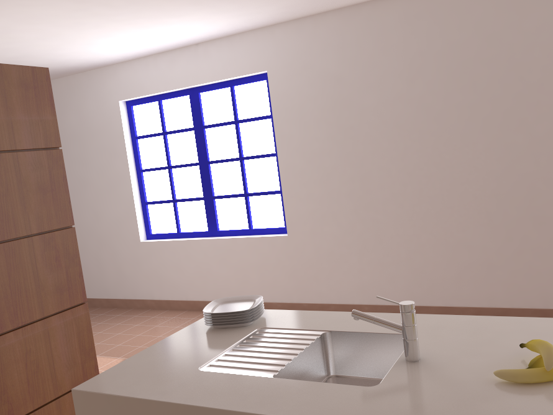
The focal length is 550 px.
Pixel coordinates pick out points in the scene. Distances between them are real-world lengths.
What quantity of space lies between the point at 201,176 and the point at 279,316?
10.8 feet

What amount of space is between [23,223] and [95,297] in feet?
12.3

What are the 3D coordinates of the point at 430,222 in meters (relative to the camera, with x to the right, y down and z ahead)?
(1.19, 0.11, 4.22)

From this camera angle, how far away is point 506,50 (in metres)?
3.79

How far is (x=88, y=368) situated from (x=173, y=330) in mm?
2060

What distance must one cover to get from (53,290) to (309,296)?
2552 mm

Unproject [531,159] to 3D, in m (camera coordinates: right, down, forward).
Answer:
(1.79, -0.34, 3.81)

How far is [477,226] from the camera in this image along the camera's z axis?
406 centimetres

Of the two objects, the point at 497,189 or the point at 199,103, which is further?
the point at 199,103

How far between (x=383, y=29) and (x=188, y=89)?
1965 millimetres

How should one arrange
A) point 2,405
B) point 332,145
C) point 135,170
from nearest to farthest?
point 2,405, point 332,145, point 135,170

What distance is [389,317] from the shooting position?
201 cm

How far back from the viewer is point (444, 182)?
4.13m

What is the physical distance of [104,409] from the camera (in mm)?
1668

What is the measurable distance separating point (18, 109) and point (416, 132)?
2.75 meters

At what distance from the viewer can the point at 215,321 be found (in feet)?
7.03

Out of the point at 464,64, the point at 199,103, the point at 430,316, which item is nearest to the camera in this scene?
the point at 430,316

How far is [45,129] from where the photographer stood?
2730mm

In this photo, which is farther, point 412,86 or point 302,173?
point 302,173

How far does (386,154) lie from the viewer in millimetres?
4309

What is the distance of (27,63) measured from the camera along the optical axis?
16.3ft

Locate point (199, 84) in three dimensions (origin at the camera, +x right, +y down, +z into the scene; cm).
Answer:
(-71, -113, 506)

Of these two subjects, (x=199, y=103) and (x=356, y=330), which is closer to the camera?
(x=356, y=330)
